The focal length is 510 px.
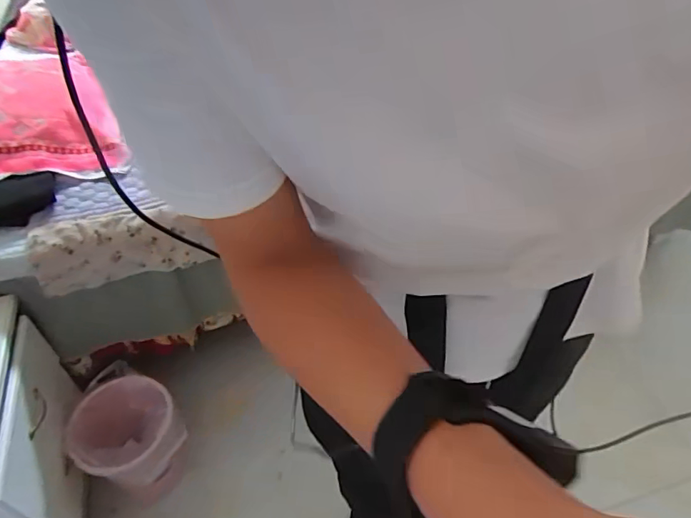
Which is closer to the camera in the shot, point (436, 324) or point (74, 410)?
point (436, 324)

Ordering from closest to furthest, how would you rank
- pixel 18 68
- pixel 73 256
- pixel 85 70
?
pixel 73 256
pixel 18 68
pixel 85 70

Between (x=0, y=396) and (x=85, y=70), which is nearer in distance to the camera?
(x=0, y=396)

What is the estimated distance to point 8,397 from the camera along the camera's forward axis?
854 mm

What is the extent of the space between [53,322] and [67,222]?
20.4cm

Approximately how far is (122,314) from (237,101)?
985mm

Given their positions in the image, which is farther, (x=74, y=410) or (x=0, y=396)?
(x=74, y=410)

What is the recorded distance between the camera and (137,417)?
1.18 metres

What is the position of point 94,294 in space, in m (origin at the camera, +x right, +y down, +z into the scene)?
(-0.526, 0.074, 1.043)

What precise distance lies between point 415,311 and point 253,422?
101.9 cm

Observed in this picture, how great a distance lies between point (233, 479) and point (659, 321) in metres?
1.43

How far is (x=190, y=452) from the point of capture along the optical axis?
3.848 feet

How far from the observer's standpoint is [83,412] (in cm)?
105.0

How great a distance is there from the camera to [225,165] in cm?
28.0

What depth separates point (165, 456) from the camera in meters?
1.07

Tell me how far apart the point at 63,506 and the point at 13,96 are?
85.5 centimetres

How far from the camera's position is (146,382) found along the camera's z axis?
1.18 metres

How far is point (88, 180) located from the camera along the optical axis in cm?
103.5

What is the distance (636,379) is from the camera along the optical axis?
1609mm

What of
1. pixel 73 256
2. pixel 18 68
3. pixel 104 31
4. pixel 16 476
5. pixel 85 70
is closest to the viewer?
pixel 104 31

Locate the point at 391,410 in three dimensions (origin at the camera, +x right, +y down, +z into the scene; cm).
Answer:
(2.1, 6.8, 22.8)

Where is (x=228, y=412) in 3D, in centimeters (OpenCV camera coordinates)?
(-29.3, 38.4, 125.7)

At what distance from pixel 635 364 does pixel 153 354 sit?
147.6cm
